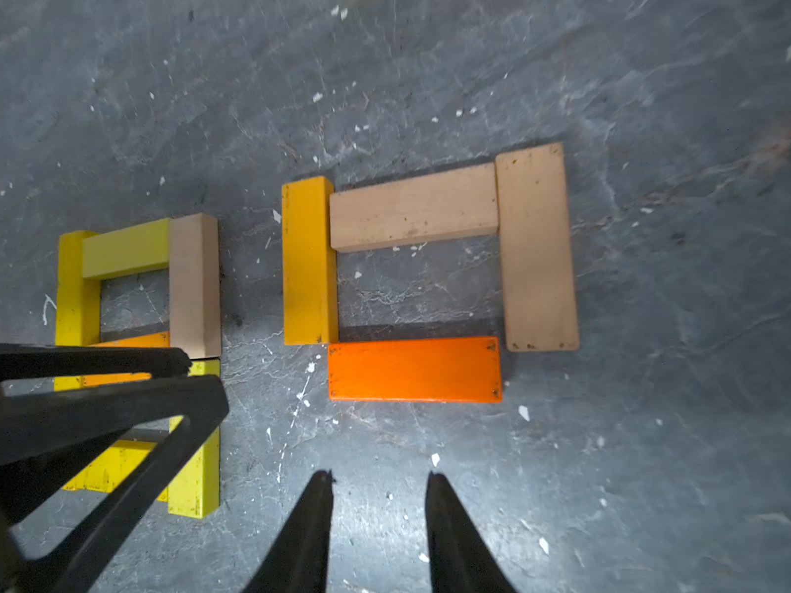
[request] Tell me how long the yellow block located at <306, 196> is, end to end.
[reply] 89 millimetres.
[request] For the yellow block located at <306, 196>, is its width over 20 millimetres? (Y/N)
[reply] Y.
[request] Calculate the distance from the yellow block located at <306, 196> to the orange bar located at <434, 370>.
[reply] 118 millimetres.
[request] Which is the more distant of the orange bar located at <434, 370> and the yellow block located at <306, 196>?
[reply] The yellow block.
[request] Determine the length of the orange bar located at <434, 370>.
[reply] 89 millimetres.
